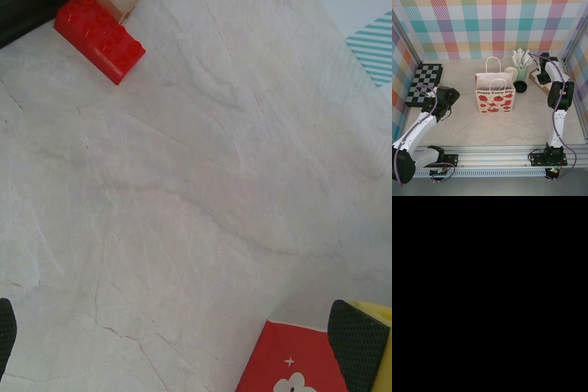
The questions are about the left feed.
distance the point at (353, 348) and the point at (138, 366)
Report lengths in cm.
18.3 centimeters
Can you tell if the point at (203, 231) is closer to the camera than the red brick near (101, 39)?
no
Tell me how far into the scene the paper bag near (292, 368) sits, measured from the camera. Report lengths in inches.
9.6 inches
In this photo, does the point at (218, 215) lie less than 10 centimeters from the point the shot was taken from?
no
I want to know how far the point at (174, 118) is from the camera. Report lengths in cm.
28.3 centimeters
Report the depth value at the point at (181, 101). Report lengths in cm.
29.0 centimeters
